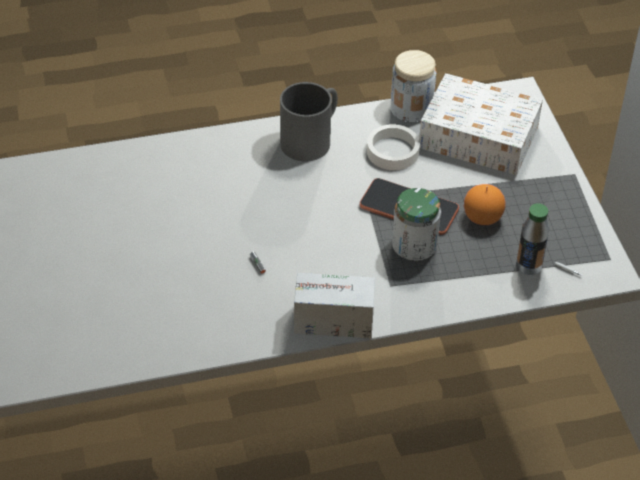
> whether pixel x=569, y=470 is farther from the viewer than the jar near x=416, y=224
Yes.
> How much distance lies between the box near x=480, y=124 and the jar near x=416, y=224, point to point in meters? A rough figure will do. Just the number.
0.3
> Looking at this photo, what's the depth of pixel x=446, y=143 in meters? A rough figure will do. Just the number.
2.6
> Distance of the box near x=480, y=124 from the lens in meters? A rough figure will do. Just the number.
2.6
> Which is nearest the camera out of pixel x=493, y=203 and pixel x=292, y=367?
pixel x=493, y=203
